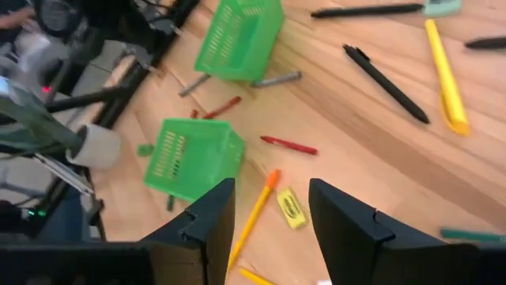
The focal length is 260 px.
[request] gap between jaw tips and the red crayon at (292, 146)?
(1) 45.6 centimetres
(2) 90.0 centimetres
(3) 23.1 centimetres
[reply] 3
[request] Along the gripper's forward direction, how far do the fingertips have left to the yellow eraser?
(1) 25.1 centimetres
(2) 17.7 centimetres
[reply] 2
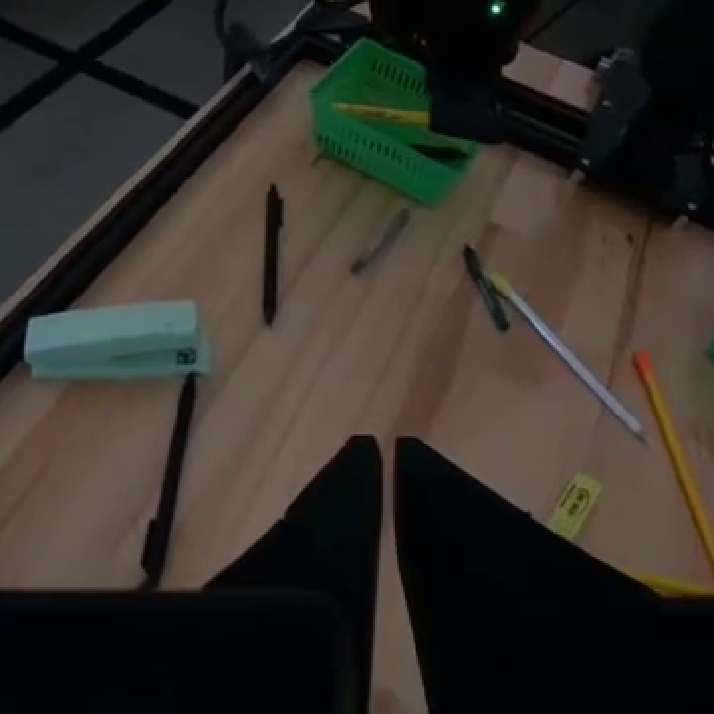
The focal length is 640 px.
[request] gap between jaw tips and the yellow eraser at (582, 492)?
(1) 38.0 centimetres
(2) 61.0 centimetres
(3) 23.6 centimetres
[reply] 1
[request] Along the gripper's forward direction, how far do the fingertips have left to the teal stapler?
(1) 13.5 centimetres
(2) 29.7 centimetres
(3) 65.1 centimetres
[reply] 2
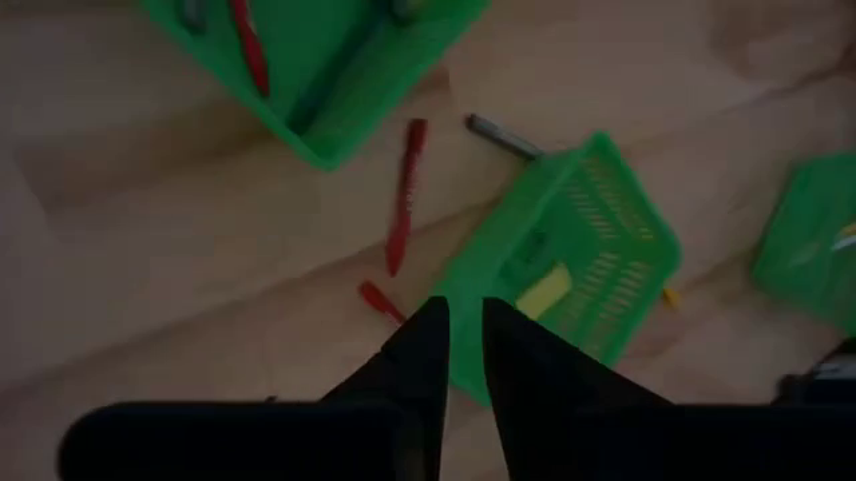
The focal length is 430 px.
[request] gap between jaw tips and the shallow square green plastic bin at (575, 218)?
(1) 102.4 centimetres
(2) 21.2 centimetres
(3) 46.6 centimetres
[reply] 2
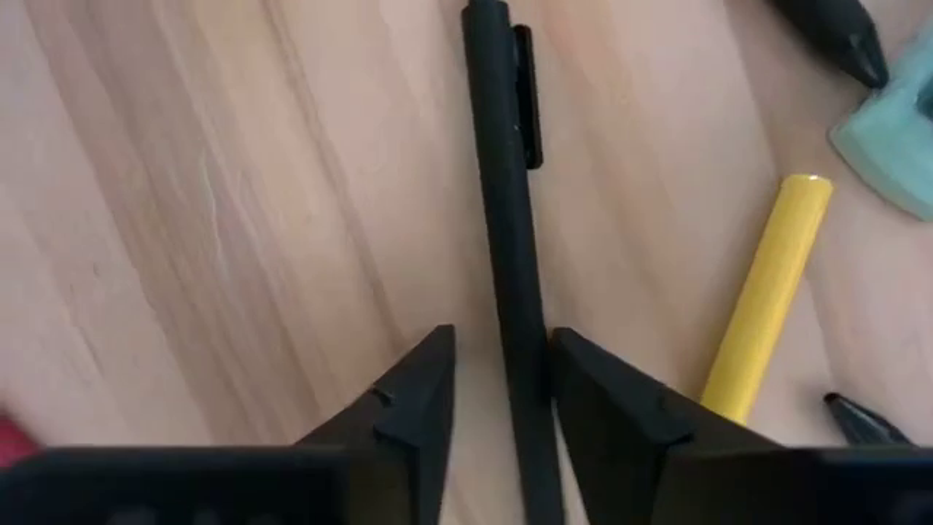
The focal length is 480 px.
[request] gap between jaw tips and the black pen at (500, 64)?
(1) 6.0 centimetres
(2) 4.3 centimetres
[reply] 1
